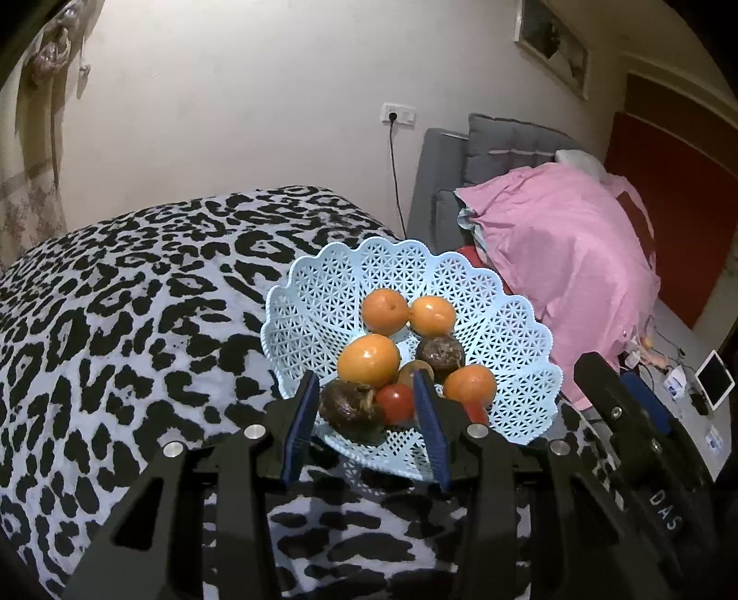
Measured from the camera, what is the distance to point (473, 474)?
61 millimetres

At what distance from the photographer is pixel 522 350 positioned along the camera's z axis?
0.208 m

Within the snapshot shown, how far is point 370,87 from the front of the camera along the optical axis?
950 mm

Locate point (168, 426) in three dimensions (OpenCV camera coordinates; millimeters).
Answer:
(-131, 81, 143)

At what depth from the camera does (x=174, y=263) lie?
26.6 cm

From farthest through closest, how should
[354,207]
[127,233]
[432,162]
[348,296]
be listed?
[432,162]
[354,207]
[127,233]
[348,296]

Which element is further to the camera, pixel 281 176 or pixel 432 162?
pixel 432 162

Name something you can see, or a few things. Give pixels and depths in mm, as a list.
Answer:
- red tomato (395,400): 170 mm
- dark brown fruit (441,353): 206 mm
- leopard-print cover (139,300): 214 mm
- light blue lattice basket (323,277): 235 mm

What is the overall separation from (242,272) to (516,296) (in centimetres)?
26.7

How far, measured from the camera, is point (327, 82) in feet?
2.858

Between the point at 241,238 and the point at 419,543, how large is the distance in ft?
1.170

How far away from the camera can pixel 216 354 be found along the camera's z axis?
0.196 meters

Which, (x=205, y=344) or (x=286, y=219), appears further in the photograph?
(x=286, y=219)

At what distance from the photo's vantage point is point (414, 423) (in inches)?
6.91

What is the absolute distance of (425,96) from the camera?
105.8 centimetres

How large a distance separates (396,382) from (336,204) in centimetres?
35.5

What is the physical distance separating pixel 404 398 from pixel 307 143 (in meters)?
1.130

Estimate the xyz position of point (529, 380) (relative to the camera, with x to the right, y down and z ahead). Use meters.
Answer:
(0.123, 0.057, 0.183)
